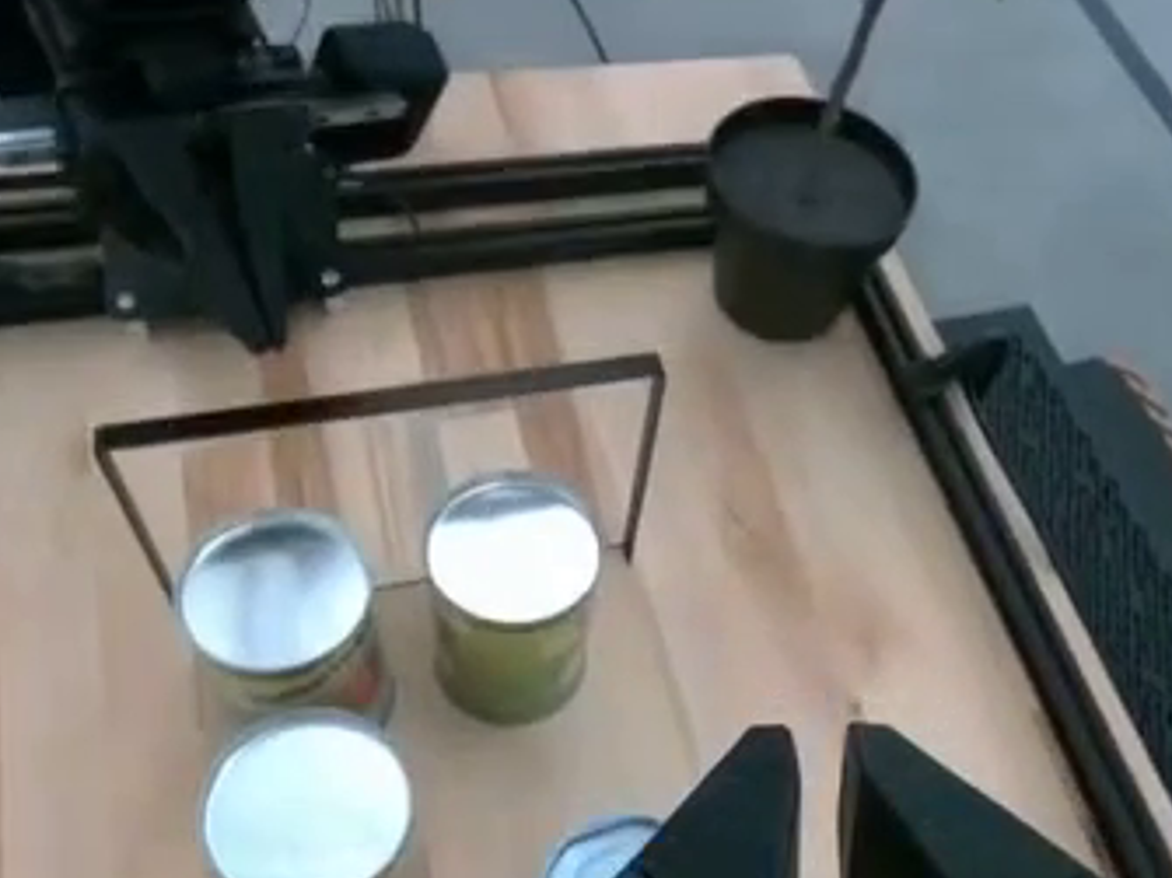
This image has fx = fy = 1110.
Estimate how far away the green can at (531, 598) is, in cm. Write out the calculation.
Actual span ≈ 5.8 cm
Opposite edges: (435, 598), (589, 598)
Span in pixels = 589 - 435 = 154 px
Distance = focal length · actual span / span in pixels = 1110 · 5.8 / 154 = 41.8 cm
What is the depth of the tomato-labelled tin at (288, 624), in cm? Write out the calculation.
Actual span ≈ 6.2 cm
Opposite edges: (194, 643), (373, 607)
Span in pixels = √((373 - 194)² + (643 - 607)²) = 183 px
Distance = focal length · actual span / span in pixels = 1110 · 6.2 / 183 = 37.6 cm
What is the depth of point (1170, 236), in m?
2.246
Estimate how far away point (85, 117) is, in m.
0.356
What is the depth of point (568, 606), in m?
0.421
